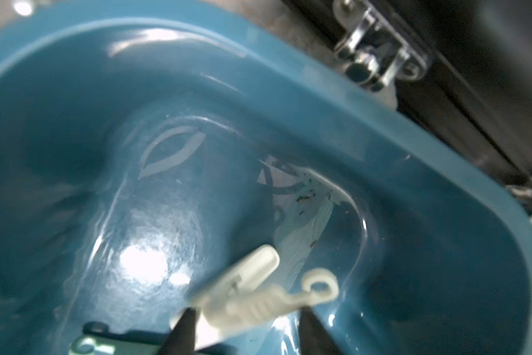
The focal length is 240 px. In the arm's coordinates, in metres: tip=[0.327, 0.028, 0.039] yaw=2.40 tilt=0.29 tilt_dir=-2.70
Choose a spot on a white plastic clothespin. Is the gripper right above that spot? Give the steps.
White plastic clothespin: at (246, 286)
Where the gripper would land: (238, 281)
Gap right in the picture ~ 0.004 m
Gap up in the picture ~ -0.003 m
Picture right, in the arm's axes = (cos(yaw), sin(yaw)) = (cos(2.40), sin(2.40)) = (-0.737, 0.675)
Picture up, in the arm's axes = (-sin(yaw), cos(yaw)) = (-0.675, -0.737)
Move = gap right * picture right + gap up * picture up = 0.004 * (-0.737, 0.675) + (-0.003) * (-0.675, -0.737) = (-0.001, 0.005) m
New position = tip + move = (0.327, 0.028) + (-0.001, 0.005) = (0.326, 0.033) m
Length of the move = sqrt((-0.001)**2 + 0.005**2) = 0.005 m
Lined up (within 0.02 m)? 0.005 < 0.02, so yes
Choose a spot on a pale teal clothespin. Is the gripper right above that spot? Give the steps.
Pale teal clothespin: at (124, 353)
Where the gripper would land: (238, 281)
Gap right in the picture ~ -0.058 m
Gap up in the picture ~ -0.036 m
Picture right, in the arm's axes = (cos(yaw), sin(yaw)) = (cos(2.40), sin(2.40)) = (-0.737, 0.675)
Picture up, in the arm's axes = (-sin(yaw), cos(yaw)) = (-0.675, -0.737)
Move = gap right * picture right + gap up * picture up = -0.058 * (-0.737, 0.675) + (-0.036) * (-0.675, -0.737) = (0.067, -0.013) m
New position = tip + move = (0.327, 0.028) + (0.067, -0.013) = (0.394, 0.015) m
Length of the move = sqrt(0.067**2 + (-0.013)**2) = 0.068 m
Lined up (within 0.02 m)? 0.068 >= 0.02, so no
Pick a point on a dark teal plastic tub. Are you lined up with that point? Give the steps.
Dark teal plastic tub: at (6, 54)
Where the gripper would land: (238, 281)
Gap right in the picture ~ -0.051 m
Gap up in the picture ~ 0.081 m
Picture right, in the arm's axes = (cos(yaw), sin(yaw)) = (cos(2.40), sin(2.40)) = (-0.737, 0.675)
Picture up, in the arm's axes = (-sin(yaw), cos(yaw)) = (-0.675, -0.737)
Move = gap right * picture right + gap up * picture up = -0.051 * (-0.737, 0.675) + 0.081 * (-0.675, -0.737) = (-0.017, -0.094) m
New position = tip + move = (0.327, 0.028) + (-0.017, -0.094) = (0.310, -0.066) m
Length of the move = sqrt((-0.017)**2 + (-0.094)**2) = 0.096 m
Lined up (within 0.02 m)? 0.096 >= 0.02, so no
